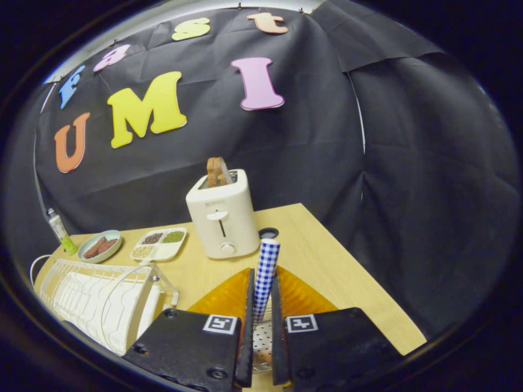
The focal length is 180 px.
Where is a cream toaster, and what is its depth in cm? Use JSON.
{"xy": [221, 208], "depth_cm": 30.8}
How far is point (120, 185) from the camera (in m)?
0.528
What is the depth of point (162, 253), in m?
0.374
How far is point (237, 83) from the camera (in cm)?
52.5
